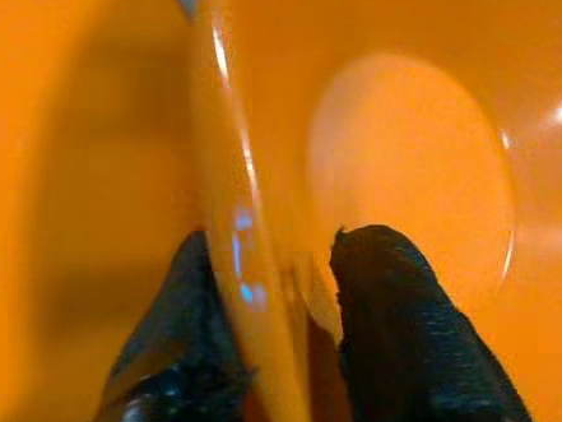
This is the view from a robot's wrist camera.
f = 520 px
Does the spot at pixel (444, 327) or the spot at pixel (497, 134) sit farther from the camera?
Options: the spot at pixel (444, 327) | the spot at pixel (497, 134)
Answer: the spot at pixel (497, 134)
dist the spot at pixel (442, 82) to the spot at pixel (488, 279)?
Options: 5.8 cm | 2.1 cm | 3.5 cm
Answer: 5.8 cm
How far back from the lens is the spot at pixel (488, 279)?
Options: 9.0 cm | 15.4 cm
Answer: 15.4 cm
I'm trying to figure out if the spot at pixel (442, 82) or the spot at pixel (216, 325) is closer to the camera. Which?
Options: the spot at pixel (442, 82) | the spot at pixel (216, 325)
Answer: the spot at pixel (216, 325)
